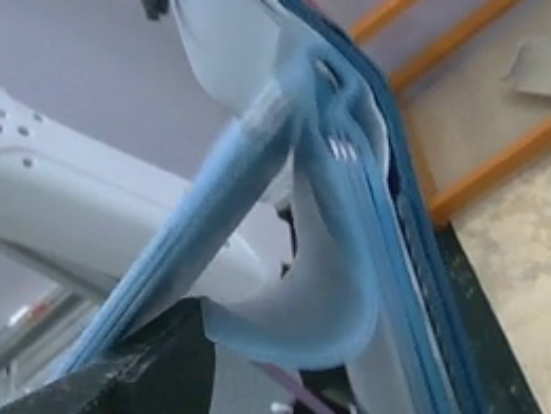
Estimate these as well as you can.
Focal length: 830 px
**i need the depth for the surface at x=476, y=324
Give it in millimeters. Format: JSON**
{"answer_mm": 561}

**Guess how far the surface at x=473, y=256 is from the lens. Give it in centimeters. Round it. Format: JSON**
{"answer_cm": 59}

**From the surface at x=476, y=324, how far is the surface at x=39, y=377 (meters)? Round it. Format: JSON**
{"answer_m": 0.57}

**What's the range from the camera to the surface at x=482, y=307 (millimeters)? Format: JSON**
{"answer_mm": 564}

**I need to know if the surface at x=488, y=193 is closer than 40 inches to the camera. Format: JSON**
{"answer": true}

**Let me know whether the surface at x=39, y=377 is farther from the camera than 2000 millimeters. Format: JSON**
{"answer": false}

